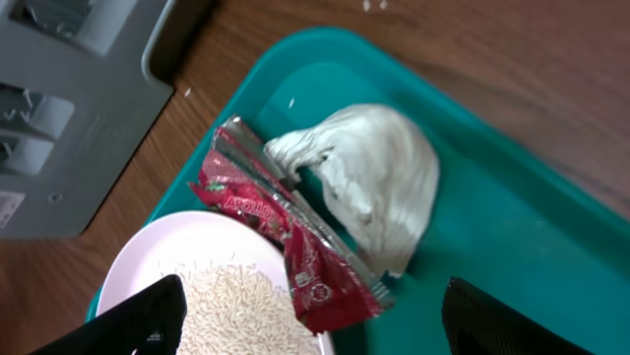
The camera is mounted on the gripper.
how far ahead along the gripper direction is the white plate at x=193, y=237
The white plate at x=193, y=237: 4.0 in.
To center the gripper on the white plate at x=193, y=237, go left or right?
It's left for the white plate at x=193, y=237.
